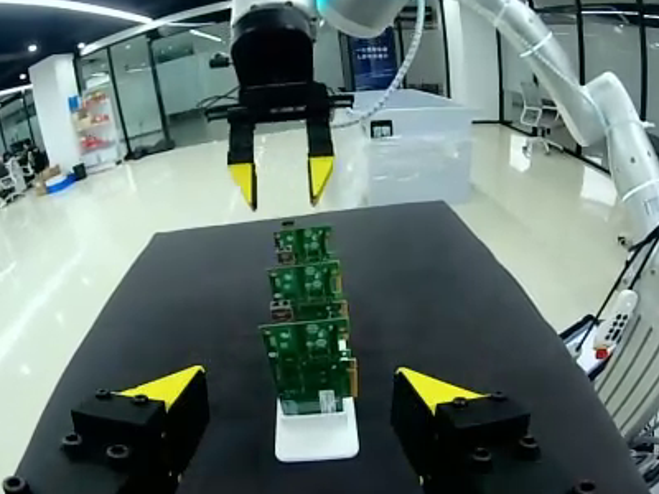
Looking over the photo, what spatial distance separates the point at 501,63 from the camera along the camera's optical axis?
15.412 feet

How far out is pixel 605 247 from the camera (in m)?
1.94

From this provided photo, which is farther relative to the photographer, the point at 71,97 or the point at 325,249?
the point at 71,97

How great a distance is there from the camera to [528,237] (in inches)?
85.24

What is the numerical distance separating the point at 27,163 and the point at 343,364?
704.0 cm

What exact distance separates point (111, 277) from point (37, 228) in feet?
7.67

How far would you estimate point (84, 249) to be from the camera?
2.50 metres

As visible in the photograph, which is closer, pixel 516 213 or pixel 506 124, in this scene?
pixel 516 213

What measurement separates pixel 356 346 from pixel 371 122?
2068 millimetres

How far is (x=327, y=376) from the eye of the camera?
27.0 centimetres

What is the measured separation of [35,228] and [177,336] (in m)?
4.34

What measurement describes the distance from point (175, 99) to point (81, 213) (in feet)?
7.98

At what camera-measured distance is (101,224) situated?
292.3cm

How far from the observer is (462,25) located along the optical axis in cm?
431.6

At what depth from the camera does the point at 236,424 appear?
0.32m

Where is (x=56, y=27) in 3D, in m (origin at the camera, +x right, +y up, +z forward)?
(-3.848, 3.181, 3.029)

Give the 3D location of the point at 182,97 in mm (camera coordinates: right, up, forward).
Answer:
(-2277, 2338, 4713)

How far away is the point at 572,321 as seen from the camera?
1.41 m

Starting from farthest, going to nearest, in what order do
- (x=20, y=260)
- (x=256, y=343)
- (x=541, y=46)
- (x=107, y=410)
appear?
(x=20, y=260) > (x=541, y=46) > (x=256, y=343) > (x=107, y=410)

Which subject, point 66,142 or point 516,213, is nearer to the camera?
point 516,213

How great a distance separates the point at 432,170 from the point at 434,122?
355 millimetres

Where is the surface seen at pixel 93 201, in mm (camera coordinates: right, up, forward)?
(-2942, 567, 3585)

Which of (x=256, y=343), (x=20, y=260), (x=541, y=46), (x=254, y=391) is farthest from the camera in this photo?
(x=20, y=260)
